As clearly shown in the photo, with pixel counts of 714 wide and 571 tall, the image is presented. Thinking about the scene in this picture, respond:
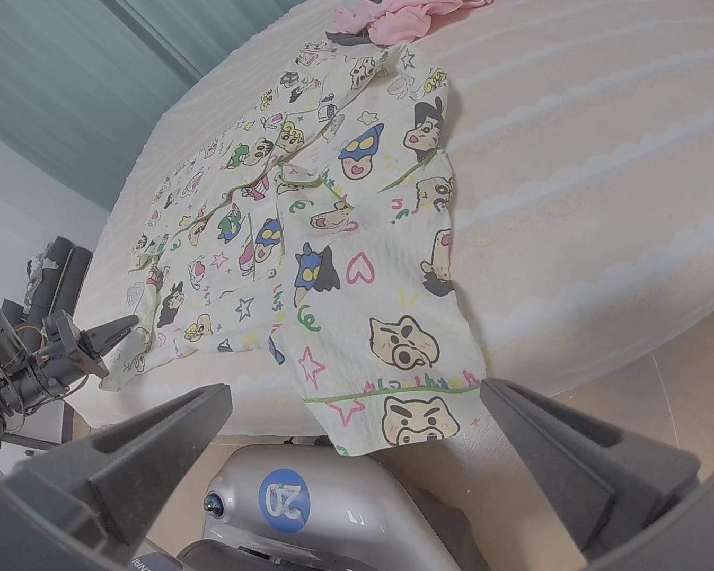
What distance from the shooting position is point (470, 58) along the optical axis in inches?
9.18

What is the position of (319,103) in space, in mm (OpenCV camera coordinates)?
(-50, -241, 314)

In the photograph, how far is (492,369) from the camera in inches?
6.23

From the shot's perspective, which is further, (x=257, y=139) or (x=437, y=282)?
(x=257, y=139)

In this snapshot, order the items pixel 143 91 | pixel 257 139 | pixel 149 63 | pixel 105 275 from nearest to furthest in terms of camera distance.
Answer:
pixel 257 139
pixel 105 275
pixel 149 63
pixel 143 91

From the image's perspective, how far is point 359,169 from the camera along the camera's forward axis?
229mm

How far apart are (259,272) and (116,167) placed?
2285 millimetres

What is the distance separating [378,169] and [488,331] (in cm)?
15.6

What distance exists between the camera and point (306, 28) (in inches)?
21.57

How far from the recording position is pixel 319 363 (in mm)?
187

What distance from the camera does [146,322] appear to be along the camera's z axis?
0.337 meters

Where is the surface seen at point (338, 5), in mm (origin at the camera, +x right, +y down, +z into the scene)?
(-47, -777, 530)

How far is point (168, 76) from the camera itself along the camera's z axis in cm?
109.6

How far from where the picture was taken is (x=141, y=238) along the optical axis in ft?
1.515

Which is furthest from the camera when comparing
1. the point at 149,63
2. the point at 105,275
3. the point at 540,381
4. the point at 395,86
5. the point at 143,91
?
the point at 143,91

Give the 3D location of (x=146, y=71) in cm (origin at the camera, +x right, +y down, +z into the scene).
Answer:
(-122.1, -119.0, 101.7)

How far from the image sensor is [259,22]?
38.18 inches

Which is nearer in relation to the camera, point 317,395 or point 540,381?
point 540,381

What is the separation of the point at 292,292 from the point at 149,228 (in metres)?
0.472

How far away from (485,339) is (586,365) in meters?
0.067

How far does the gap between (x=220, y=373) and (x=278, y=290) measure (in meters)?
0.107

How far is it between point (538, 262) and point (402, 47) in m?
0.279

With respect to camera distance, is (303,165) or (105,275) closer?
(303,165)
